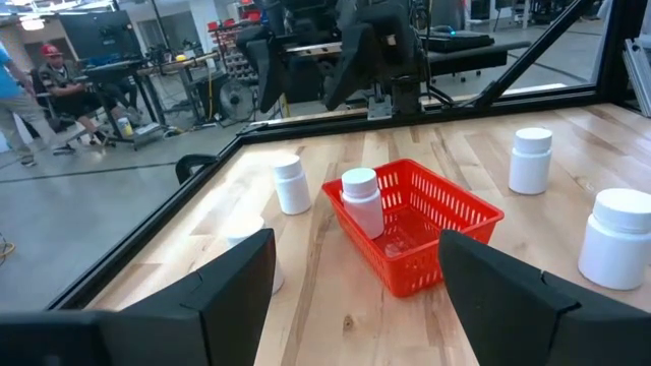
Tell me, which is farther from the gripper's fingertips: the bottle @ column 360, row 196 or the basket @ column 428, row 204?
Answer:
basket
which direction in depth does the basket @ column 428, row 204 travel to get to the cap @ column 623, row 203: farther from the camera or closer to it?
Answer:
closer
are my fingertips left of the cap @ column 623, row 203?
Answer:
Yep.
